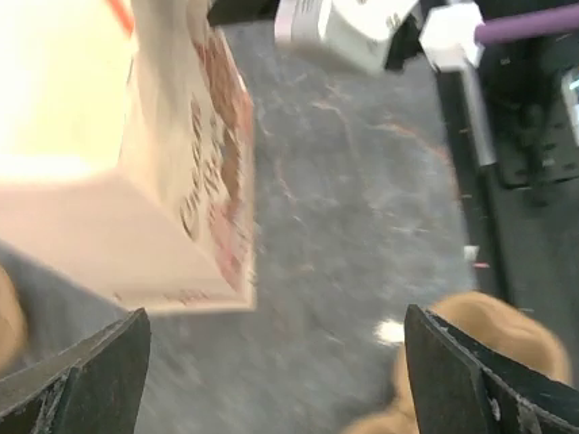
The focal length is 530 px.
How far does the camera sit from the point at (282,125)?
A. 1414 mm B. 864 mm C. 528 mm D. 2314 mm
C.

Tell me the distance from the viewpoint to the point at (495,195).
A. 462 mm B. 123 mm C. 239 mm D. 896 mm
A.

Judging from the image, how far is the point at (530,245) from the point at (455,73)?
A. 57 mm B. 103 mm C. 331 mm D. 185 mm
D.

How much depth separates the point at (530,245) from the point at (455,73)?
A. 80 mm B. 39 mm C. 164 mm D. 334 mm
A.

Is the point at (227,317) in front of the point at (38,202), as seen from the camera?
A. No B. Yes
A.

